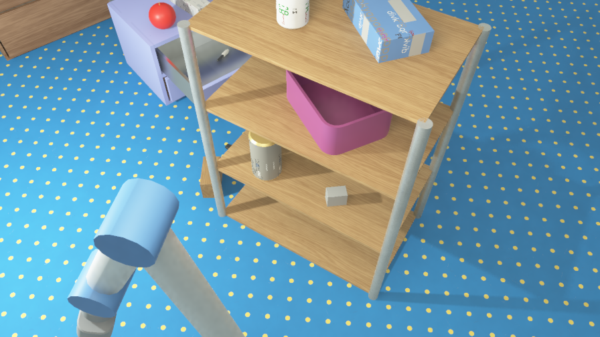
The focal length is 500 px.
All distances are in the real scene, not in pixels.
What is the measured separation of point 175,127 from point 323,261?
1.978 feet

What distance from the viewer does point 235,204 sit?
1277mm

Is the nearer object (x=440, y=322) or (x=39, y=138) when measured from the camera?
(x=440, y=322)

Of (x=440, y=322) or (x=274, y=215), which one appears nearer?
(x=440, y=322)

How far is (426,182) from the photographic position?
115.0 centimetres

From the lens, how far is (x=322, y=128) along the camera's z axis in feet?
2.808

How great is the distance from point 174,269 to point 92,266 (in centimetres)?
13.7

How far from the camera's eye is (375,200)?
1062 millimetres

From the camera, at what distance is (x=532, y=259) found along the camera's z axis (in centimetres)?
119.7

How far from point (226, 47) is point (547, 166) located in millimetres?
977

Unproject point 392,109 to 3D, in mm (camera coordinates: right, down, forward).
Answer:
(130, -83, 702)

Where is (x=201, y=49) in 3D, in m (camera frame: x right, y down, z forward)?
(-0.294, -0.354, 1.483)

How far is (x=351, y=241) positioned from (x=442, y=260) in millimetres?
221

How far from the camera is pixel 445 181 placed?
1.338m

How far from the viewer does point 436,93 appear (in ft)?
2.372

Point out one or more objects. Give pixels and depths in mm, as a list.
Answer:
- can (264, 158): 1024 mm
- block (336, 196): 1024 mm

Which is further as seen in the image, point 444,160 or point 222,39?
point 444,160

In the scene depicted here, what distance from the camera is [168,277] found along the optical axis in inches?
24.09
